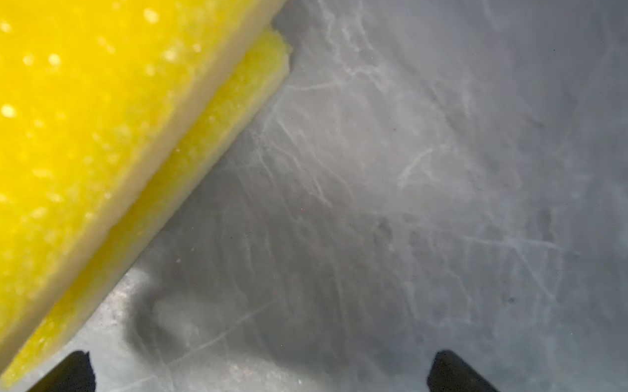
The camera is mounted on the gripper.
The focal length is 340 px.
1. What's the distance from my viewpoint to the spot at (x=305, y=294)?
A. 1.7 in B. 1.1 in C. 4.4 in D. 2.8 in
C
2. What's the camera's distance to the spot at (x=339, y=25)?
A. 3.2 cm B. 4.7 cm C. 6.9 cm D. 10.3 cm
D
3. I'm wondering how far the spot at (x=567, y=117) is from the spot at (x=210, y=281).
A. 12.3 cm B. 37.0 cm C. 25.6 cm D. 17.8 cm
A
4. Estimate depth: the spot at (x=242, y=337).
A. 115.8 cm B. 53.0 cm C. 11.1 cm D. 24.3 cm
C
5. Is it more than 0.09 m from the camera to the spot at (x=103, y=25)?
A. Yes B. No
B
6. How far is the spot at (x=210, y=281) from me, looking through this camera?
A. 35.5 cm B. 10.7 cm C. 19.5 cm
B
